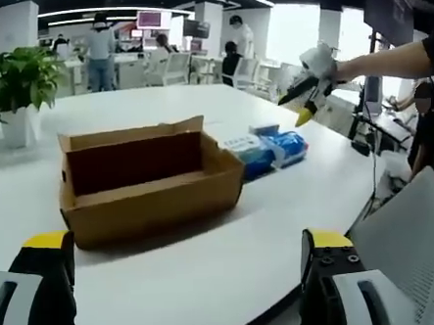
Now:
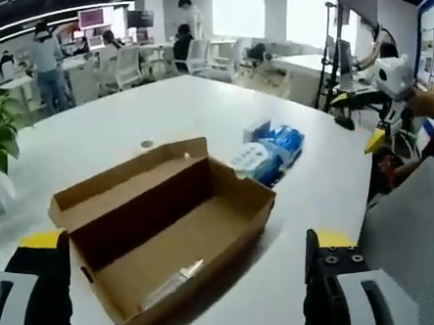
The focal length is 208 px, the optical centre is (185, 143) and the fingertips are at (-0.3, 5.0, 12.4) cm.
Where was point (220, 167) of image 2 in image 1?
[208, 140]
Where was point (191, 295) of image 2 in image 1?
[142, 227]
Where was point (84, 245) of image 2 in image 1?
[77, 166]
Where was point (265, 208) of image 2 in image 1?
[232, 173]
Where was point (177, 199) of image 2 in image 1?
[165, 158]
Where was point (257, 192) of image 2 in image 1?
[229, 161]
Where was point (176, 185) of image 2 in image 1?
[166, 145]
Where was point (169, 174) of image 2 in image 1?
[163, 135]
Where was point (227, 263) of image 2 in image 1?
[186, 216]
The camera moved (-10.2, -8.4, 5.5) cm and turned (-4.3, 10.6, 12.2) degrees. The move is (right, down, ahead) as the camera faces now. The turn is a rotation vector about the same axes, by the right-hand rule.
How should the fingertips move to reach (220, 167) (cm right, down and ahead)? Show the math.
In image 1: (208, 140)
Lens distortion: small
With the camera's turn undone = (208, 140) rotated by (4.3, -10.6, -12.2) degrees = (167, 124)
Parallax in x = 167 − 220 = -53 px
Pixels from centre = 167 − 185 = -18 px
Depth = (focal length × move right − pixels from centre × move ahead) / parallax = (208 × (-10.2) − (-18) × 5.5) / (-53) = (-2121.6 − (-99)) / (-53) = -2022.6 / (-53) = 38.2 cm
Right of the camera ≈ 6.6 cm
Down from the camera ≈ 4.5 cm
From the fingertips = (right, down, depth) − fingertips = (6.6, 4.5, 38.2) − (-0.3, 5.0, 12.4) = (6.9, -0.5, 25.8) cm
Would the fingertips close on that exact spot? no
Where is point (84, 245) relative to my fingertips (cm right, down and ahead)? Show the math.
In image 1: (77, 166)
Lens distortion: too large to triangulate
Depth by eye ≈ 26.0 cm
Right of the camera ≈ -15.2 cm
Down from the camera ≈ 15.3 cm
From the fingertips = (right, down, depth) − fingertips = (-15.2, 15.3, 26.0) − (-0.3, 5.0, 12.4) = (-14.9, 10.3, 13.6) cm
Would the fingertips close on that exact spot? no
